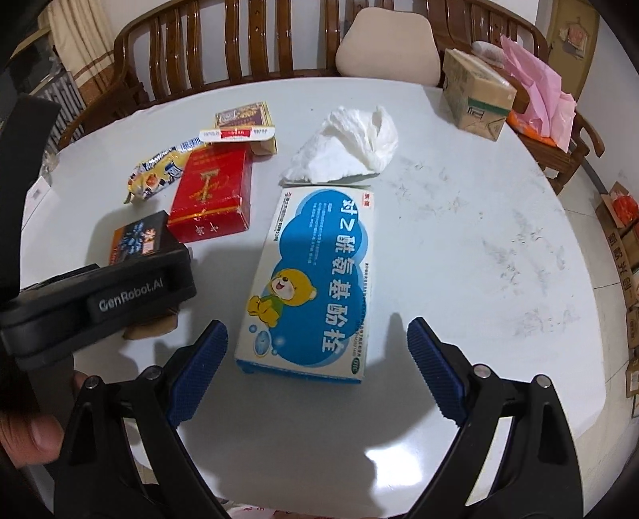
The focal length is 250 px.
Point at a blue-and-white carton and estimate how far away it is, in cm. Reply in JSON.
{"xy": [304, 323], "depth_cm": 11.1}
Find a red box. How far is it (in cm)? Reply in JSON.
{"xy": [211, 204], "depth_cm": 14.9}
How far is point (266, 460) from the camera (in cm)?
9.5
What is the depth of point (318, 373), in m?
0.10
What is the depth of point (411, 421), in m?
0.10
